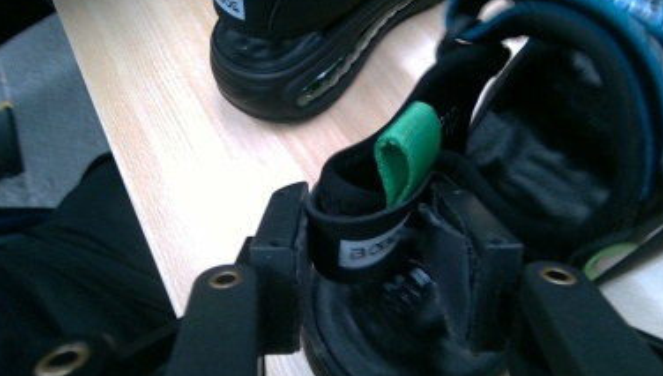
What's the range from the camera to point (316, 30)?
170 mm
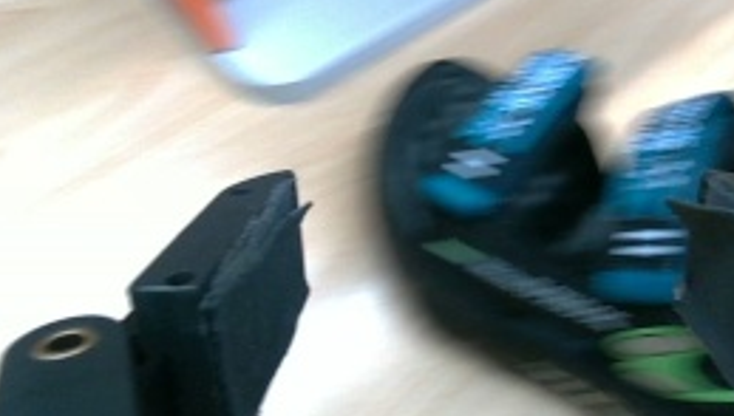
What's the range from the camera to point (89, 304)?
213 mm
